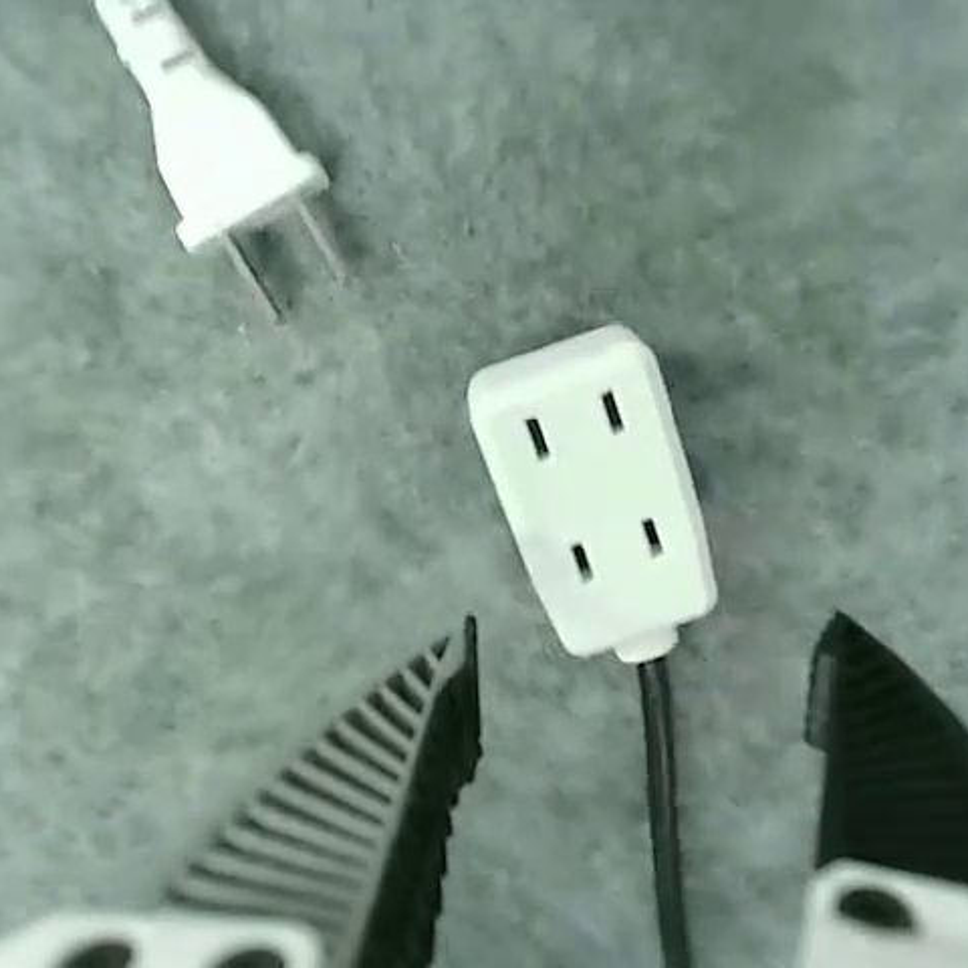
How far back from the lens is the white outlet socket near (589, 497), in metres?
Approximately 0.143 metres.
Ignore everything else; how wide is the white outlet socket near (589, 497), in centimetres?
The white outlet socket near (589, 497): about 3.0 centimetres.
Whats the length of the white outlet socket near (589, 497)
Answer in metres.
0.050 metres or so.
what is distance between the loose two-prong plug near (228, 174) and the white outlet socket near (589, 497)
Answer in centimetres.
It's about 7.4 centimetres.
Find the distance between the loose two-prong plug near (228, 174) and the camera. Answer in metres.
The camera is 0.139 metres from the loose two-prong plug near (228, 174).
